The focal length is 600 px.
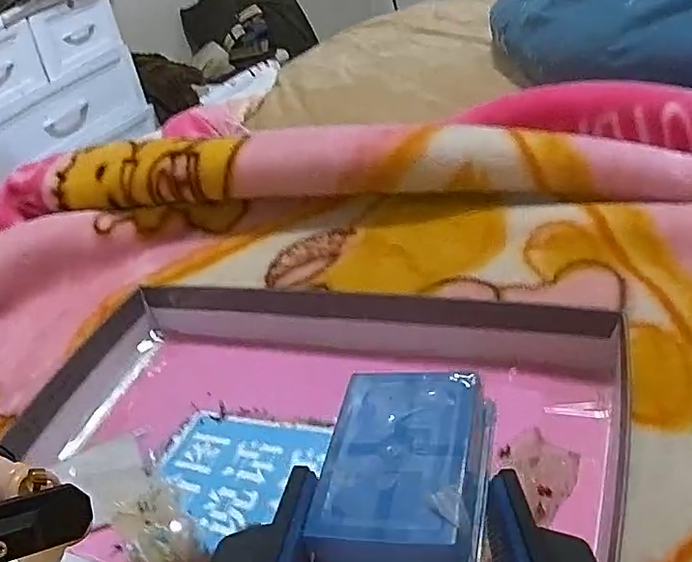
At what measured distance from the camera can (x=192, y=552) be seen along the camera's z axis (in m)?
0.228

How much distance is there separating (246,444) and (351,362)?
0.075 meters

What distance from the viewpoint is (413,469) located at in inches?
4.15

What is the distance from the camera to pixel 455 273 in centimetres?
37.8

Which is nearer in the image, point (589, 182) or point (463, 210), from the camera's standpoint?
point (589, 182)

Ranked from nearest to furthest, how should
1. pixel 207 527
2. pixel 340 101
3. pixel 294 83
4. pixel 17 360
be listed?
pixel 207 527
pixel 17 360
pixel 340 101
pixel 294 83

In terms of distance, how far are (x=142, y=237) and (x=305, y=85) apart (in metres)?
0.486

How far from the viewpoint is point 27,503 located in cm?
15.6

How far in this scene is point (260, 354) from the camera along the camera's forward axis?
13.91 inches

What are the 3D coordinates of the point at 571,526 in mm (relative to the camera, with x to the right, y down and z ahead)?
(90, 98, 211)

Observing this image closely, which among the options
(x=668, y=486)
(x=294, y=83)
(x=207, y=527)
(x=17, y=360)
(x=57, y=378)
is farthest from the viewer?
(x=294, y=83)

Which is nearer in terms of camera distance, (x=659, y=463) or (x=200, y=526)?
(x=659, y=463)

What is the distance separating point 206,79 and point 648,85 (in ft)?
5.363

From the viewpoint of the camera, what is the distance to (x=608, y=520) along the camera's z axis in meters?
0.191

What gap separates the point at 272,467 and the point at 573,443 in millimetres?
142

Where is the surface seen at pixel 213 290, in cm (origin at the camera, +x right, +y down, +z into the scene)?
(-8.2, 0.5, 36.0)

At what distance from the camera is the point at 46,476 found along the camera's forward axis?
177mm

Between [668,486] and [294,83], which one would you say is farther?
[294,83]

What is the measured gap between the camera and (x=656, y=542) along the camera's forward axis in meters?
0.195

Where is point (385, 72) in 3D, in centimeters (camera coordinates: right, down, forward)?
(5.6, -32.9, 89.4)

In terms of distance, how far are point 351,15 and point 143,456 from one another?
3.215m

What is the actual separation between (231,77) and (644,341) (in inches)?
68.72

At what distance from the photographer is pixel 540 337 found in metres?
0.284
